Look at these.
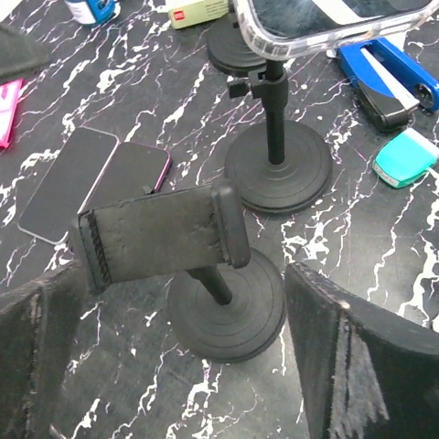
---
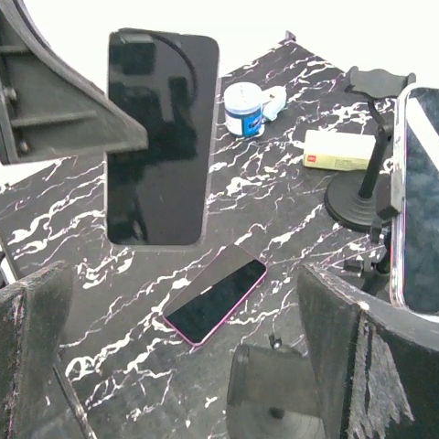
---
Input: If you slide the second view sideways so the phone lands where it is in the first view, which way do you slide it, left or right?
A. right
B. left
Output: B. left
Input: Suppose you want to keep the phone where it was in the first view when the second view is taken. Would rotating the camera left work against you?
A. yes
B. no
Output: A. yes
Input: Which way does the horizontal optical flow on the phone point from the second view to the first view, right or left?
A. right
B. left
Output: B. left
